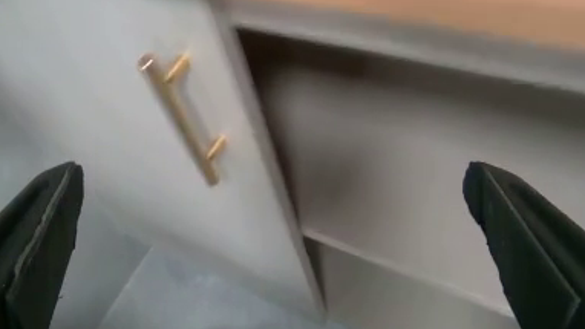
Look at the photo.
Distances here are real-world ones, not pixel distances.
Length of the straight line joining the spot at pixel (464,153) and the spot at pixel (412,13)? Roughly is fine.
36 centimeters
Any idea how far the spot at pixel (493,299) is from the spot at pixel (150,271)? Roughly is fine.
75 centimeters
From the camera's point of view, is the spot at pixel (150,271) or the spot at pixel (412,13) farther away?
the spot at pixel (150,271)
